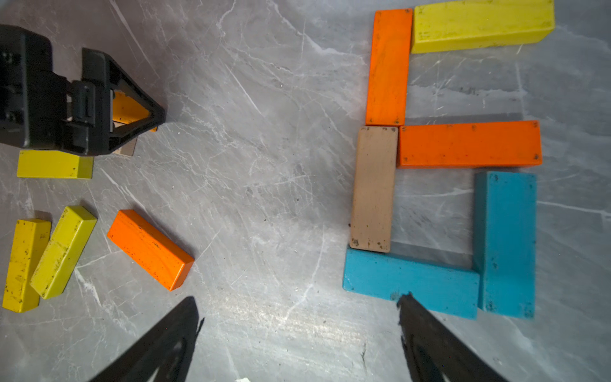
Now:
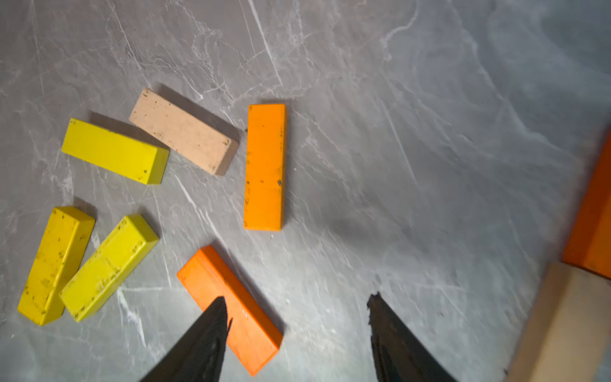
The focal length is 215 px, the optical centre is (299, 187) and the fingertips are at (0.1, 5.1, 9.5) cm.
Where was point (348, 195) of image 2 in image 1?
[217, 137]
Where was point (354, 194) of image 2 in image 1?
[221, 135]
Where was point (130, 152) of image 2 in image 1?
[62, 158]
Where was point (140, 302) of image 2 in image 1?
[91, 273]
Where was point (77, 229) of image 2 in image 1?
[35, 229]
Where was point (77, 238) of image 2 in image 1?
[37, 237]
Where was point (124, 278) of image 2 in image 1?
[77, 257]
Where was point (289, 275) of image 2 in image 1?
[189, 211]
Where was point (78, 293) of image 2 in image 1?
[42, 276]
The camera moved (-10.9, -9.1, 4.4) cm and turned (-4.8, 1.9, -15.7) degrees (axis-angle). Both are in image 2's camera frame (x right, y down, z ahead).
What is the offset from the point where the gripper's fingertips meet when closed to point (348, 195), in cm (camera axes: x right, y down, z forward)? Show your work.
Match in image 1: (217, 137)
Lens distortion: small
Without the rotation = (217, 137) rotated by (4.8, -1.9, 15.7) degrees = (226, 95)
Shift in x = 226 - 348 = -122 px
Pixels from centre = 226 - 299 = -73 px
Depth = (focal length * move right - pixels from centre * move ahead) / shift = (215 * (-10.9) - (-73) * 4.4) / (-122) = (-2343.5 - (-321.2)) / (-122) = -2022.3 / (-122) = 16.6 cm
Right of the camera = (x - centre x) * depth / focal length = (348 - 299) * 16.6 / 215 = 3.8 cm
Down from the camera = (y - centre y) * depth / focal length = (195 - 187) * 16.6 / 215 = 0.6 cm
From the fingertips = (right, down, depth) - fingertips = (3.8, 0.6, 16.6) - (0.1, 5.1, 9.5) = (3.7, -4.5, 7.1) cm
Between the fingers? no
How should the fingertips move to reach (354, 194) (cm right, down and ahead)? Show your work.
Match in image 1: (221, 135)
Lens distortion: small
Without the rotation = (221, 135) rotated by (4.8, -1.9, 15.7) degrees = (231, 94)
Shift in x = 231 - 354 = -123 px
Pixels from centre = 231 - 299 = -68 px
Depth = (focal length * move right - pixels from centre * move ahead) / shift = (215 * (-10.9) - (-68) * 4.4) / (-123) = (-2343.5 - (-299.2)) / (-123) = -2044.3 / (-123) = 16.6 cm
Right of the camera = (x - centre x) * depth / focal length = (354 - 299) * 16.6 / 215 = 4.2 cm
Down from the camera = (y - centre y) * depth / focal length = (194 - 187) * 16.6 / 215 = 0.5 cm
From the fingertips = (right, down, depth) - fingertips = (4.2, 0.5, 16.6) - (0.1, 5.1, 9.5) = (4.1, -4.6, 7.1) cm
Between the fingers? no
